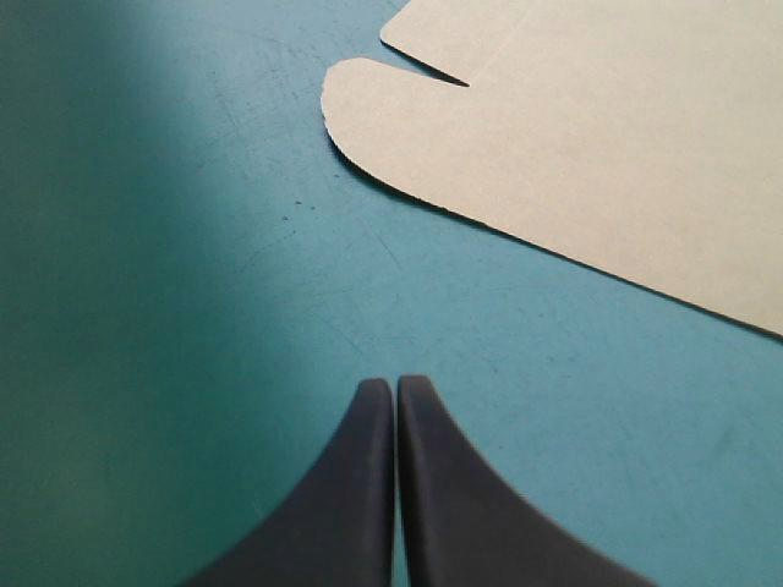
Estimate the left/right move needed to align the gripper with the box at pixel (587, 136).
[a] left: 11.5 centimetres [b] right: 11.5 centimetres
[b]

Identify whether the end effector should move up or down in the wrist image to point at the box at pixel (587, 136).
[a] up [b] down
[a]

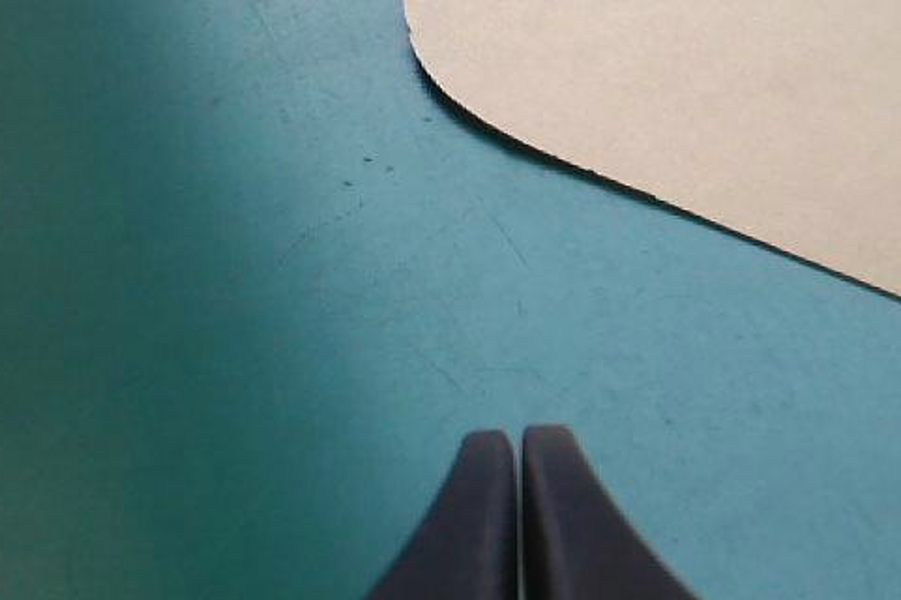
Estimate the left/right move needed to align the gripper with the box at pixel (851, 77).
[a] left: 12.7 centimetres [b] right: 12.7 centimetres
[b]

Identify whether the end effector should move up or down in the wrist image to point at the box at pixel (851, 77).
[a] down [b] up
[b]

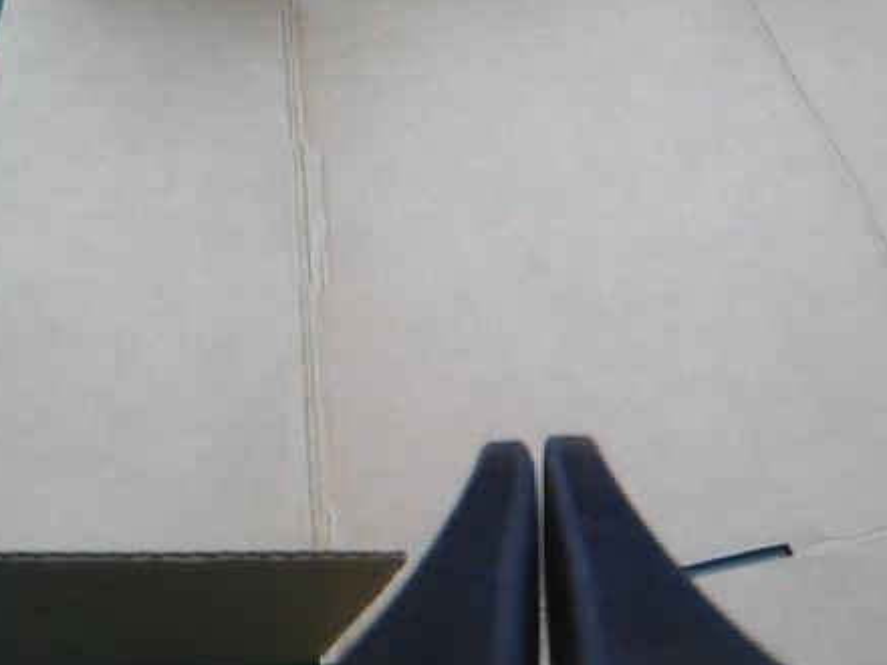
Estimate the left/right move needed to align the gripper with the box at pixel (555, 220). In cm, please.
right: 0.9 centimetres

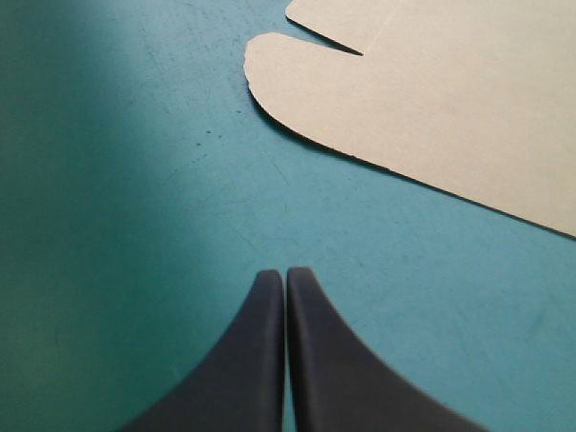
Estimate the left/right move needed to align the gripper with the cover at pixel (434, 99).
[a] right: 11.2 centimetres [b] left: 11.2 centimetres
[a]

